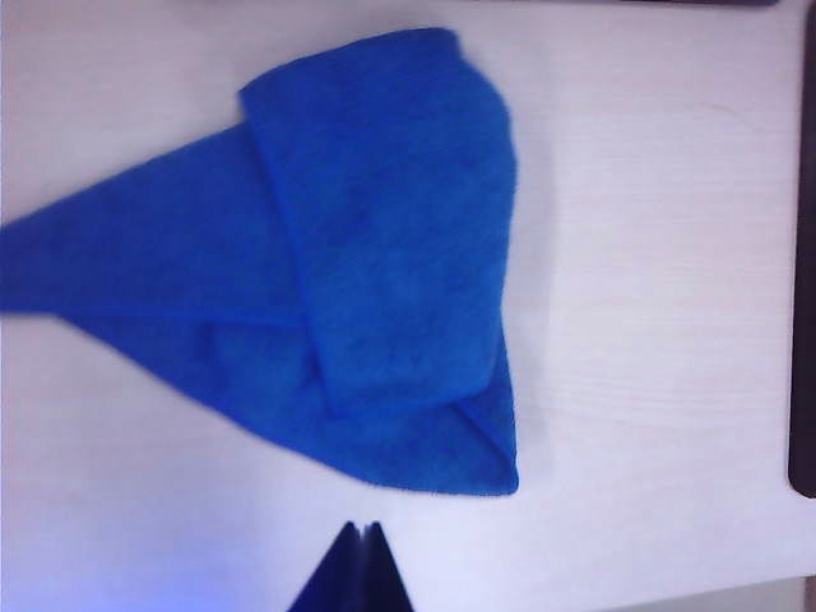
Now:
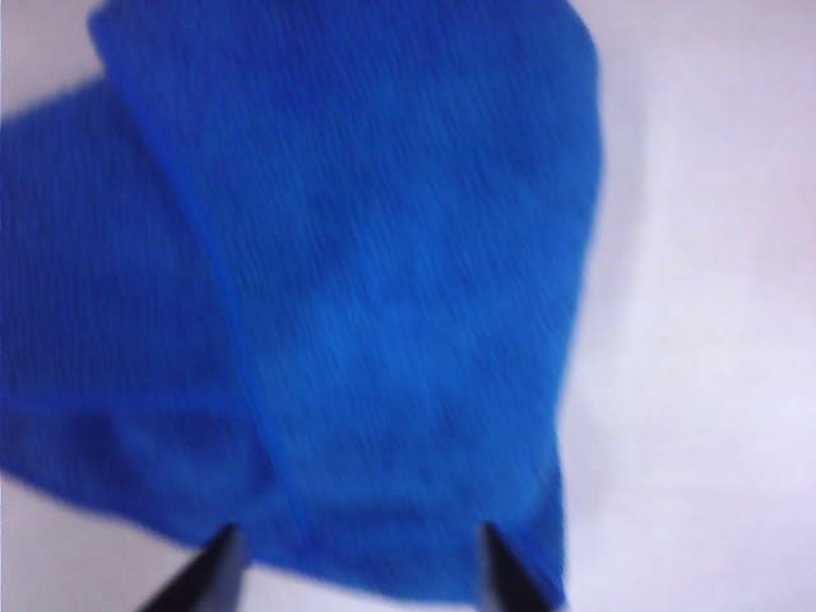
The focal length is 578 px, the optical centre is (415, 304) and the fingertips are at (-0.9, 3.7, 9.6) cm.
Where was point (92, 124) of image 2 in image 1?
[231, 148]
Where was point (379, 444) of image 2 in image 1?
[382, 340]
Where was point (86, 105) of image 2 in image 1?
[228, 137]
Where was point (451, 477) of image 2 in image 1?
[427, 362]
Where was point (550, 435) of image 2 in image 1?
[493, 335]
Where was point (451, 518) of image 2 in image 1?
[429, 391]
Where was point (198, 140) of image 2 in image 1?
[289, 158]
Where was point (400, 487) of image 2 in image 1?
[395, 370]
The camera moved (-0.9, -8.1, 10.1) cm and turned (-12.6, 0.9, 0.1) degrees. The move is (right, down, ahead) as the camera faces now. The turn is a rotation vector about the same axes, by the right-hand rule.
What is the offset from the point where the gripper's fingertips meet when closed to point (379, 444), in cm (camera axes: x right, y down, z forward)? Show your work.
In image 1: (382, 340)
Lens distortion: small
With the camera's turn undone = (382, 340) rotated by (12.6, -0.9, -0.1) degrees = (372, 212)
Disparity in y = 212 - 444 = -232 px
Pixels from centre = 212 - 304 = -92 px
Depth = (focal length × move down - pixels from centre × move ahead) / disparity = (578 × (-8.1) - (-92) × 10.1) / (-232) = (-4681.8 - (-929.2)) / (-232) = -3752.6 / (-232) = 16.2 cm
Right of the camera = (x - centre x) × depth / focal length = (379 - 415) × 16.2 / 578 = -1.0 cm
Down from the camera = (y - centre y) × depth / focal length = (444 - 304) × 16.2 / 578 = 3.9 cm
Offset = (right, down, depth) - fingertips = (-1.0, 3.9, 16.2) - (-0.9, 3.7, 9.6) = (-0.1, 0.2, 6.6) cm
Between the fingers? no
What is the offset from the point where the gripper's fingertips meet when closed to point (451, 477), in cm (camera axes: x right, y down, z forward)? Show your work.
In image 1: (427, 362)
Lens distortion: small
With the camera's turn undone = (427, 362) rotated by (12.6, -0.9, -0.1) degrees = (418, 234)
Disparity in y = 234 - 477 = -243 px
Pixels from centre = 234 - 304 = -70 px
Depth = (focal length × move down - pixels from centre × move ahead) / disparity = (578 × (-8.1) - (-70) × 10.1) / (-243) = (-4681.8 - (-707)) / (-243) = -3974.8 / (-243) = 16.4 cm
Right of the camera = (x - centre x) × depth / focal length = (451 - 415) × 16.4 / 578 = 1.0 cm
Down from the camera = (y - centre y) × depth / focal length = (477 - 304) × 16.4 / 578 = 4.9 cm
Offset = (right, down, depth) - fingertips = (1.0, 4.9, 16.4) - (-0.9, 3.7, 9.6) = (1.9, 1.2, 6.8) cm
Between the fingers? no
